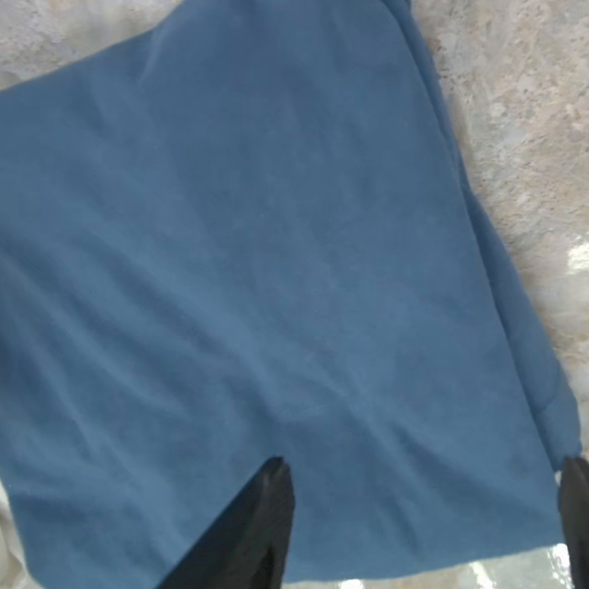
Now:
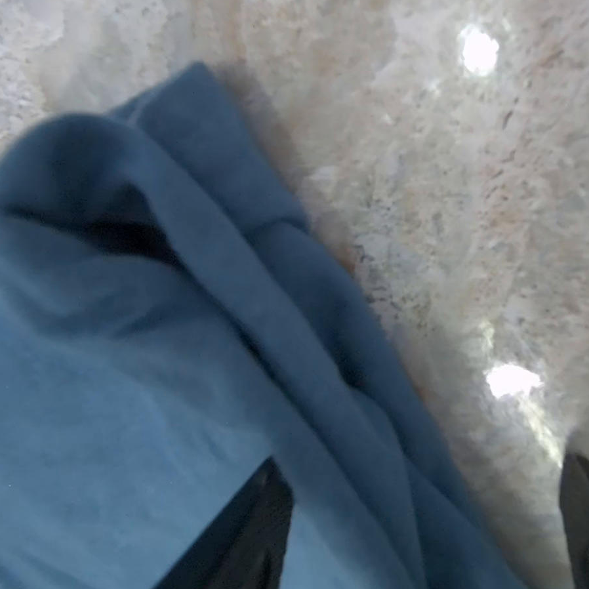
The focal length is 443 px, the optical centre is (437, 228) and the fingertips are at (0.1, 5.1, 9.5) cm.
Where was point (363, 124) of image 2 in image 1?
out of view
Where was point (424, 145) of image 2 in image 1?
out of view
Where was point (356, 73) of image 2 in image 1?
out of view
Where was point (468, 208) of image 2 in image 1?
[507, 19]
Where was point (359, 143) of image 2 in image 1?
out of view
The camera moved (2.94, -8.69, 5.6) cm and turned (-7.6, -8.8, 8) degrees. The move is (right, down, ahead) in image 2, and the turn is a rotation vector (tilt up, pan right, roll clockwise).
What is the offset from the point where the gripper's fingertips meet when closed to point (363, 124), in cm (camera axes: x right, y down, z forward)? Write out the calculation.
In image 1: out of view, so can't triangulate
Depth by eye ≈ 8.1 cm
Right of the camera = (x − centre x) × depth / focal length = (363 − 437) × 8.1 / 443 = -1.4 cm
Down from the camera = (y − centre y) × depth / focal length = (124 − 228) × 8.1 / 443 = -1.9 cm
Offset = (right, down, depth) − fingertips = (-1.4, -1.9, 8.1) − (0.1, 5.1, 9.5) = (-1.5, -7.0, -1.4) cm
Would closing now pinch that exact spot? no
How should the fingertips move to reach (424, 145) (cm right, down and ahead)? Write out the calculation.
In image 1: out of view, so can't triangulate
Depth by eye ≈ 7.9 cm
Right of the camera = (x − centre x) × depth / focal length = (424 − 437) × 7.9 / 443 = -0.2 cm
Down from the camera = (y − centre y) × depth / focal length = (145 − 228) × 7.9 / 443 = -1.5 cm
Offset = (right, down, depth) − fingertips = (-0.2, -1.5, 7.9) − (0.1, 5.1, 9.5) = (-0.3, -6.6, -1.6) cm
Would closing now pinch that exact spot? no
